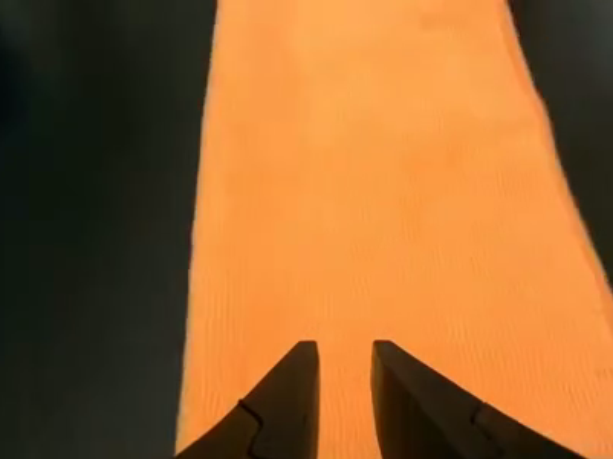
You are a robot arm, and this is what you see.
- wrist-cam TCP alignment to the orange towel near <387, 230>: Right: 23 mm; up: 9 mm.
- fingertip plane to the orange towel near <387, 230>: 90 mm.
